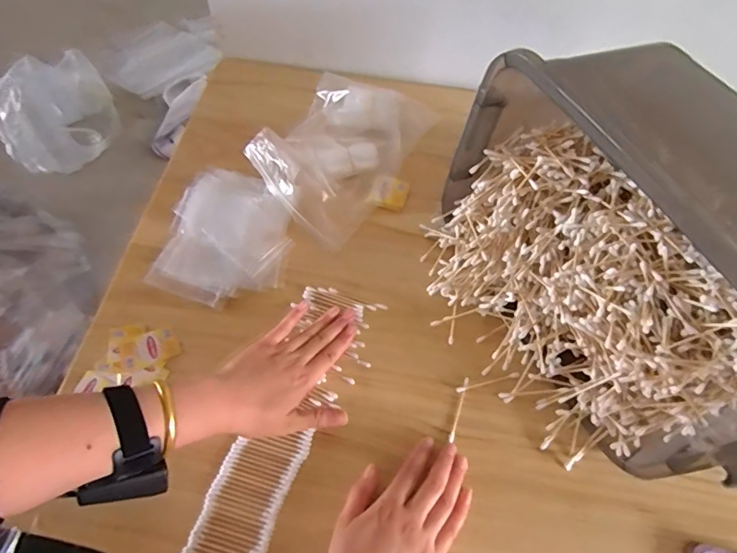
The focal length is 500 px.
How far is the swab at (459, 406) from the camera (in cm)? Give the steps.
Edges: (466, 377), (450, 443)
Actual span ~ 7.1 cm
Span in pixels = sqrt((466 - 450)**2 + (443 - 377)**2) = 68 px
Depth = focal length * actual span / span in pixels = 500 * 7.1 / 68 = 52.2 cm
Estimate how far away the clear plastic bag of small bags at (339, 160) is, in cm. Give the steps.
Edges: (397, 91), (295, 219)
Actual span ~ 21.7 cm
Span in pixels = sqrt((397 - 295)**2 + (219 - 91)**2) = 164 px
Depth = focal length * actual span / span in pixels = 500 * 21.7 / 164 = 66.2 cm
